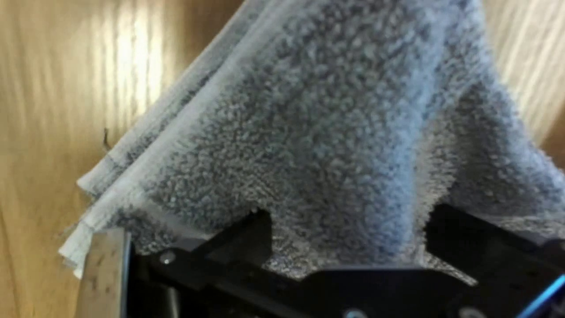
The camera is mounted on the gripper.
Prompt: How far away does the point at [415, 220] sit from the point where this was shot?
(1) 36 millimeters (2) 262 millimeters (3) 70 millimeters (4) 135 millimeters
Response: (4)

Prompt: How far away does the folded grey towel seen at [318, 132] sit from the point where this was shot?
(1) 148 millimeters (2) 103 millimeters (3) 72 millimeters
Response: (2)

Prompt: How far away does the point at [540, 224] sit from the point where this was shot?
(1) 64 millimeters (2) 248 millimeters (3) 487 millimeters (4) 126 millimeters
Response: (4)

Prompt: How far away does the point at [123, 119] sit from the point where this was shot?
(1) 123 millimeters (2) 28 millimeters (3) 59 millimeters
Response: (1)

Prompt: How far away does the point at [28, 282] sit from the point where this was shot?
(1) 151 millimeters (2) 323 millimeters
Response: (1)

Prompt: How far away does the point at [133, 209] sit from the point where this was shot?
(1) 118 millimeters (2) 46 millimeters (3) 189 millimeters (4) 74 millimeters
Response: (1)

